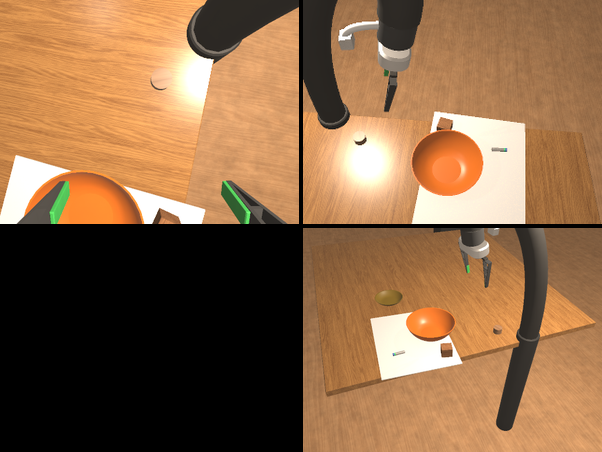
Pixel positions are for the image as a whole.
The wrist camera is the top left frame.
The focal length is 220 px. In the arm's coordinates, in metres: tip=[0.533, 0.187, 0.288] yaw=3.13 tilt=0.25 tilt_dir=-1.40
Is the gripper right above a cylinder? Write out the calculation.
Cylinder: pixel (161, 78)
Where the gripper would land: (141, 141)
Error right in the picture: about 0.034 m
Error up in the picture: about 0.106 m
Picture right, in the arm's axes = (cos(yaw), sin(yaw)) = (cos(3.13), sin(3.13)) = (-1.000, 0.012)
Picture up, in the arm's axes = (-sin(yaw), cos(yaw)) = (-0.012, -1.000)
Move = error right * picture right + error up * picture up = 0.034 * (-1.000, 0.012) + 0.106 * (-0.012, -1.000) = (-0.035, -0.106) m
Goal = tip + move = (0.533, 0.187) + (-0.035, -0.106) = (0.498, 0.081) m
Distance to move = sqrt((-0.035)^2 + (-0.106)^2) = 0.112 m
Lined up (within 0.02 m)? 0.112 >= 0.02, so no
